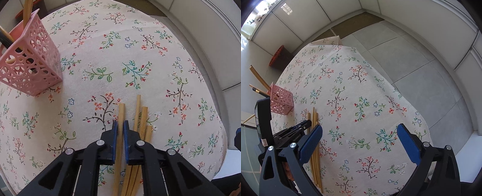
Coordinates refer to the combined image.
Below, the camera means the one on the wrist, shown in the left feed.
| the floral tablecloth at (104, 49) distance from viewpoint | 15.1 cm |
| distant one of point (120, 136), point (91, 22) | Point (91, 22) |
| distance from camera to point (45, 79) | 10.9 cm |
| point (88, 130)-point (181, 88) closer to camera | Point (88, 130) |
